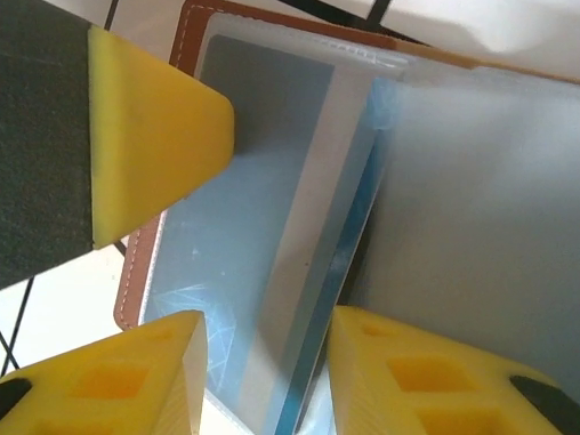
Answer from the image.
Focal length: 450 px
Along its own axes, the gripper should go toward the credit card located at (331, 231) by 0.014 m right and 0.018 m up.
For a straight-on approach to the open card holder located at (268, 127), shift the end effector 0.001 m right and 0.034 m up.
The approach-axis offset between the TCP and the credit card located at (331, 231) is 0.010 m.
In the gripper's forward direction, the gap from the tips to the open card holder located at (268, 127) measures 0.029 m.
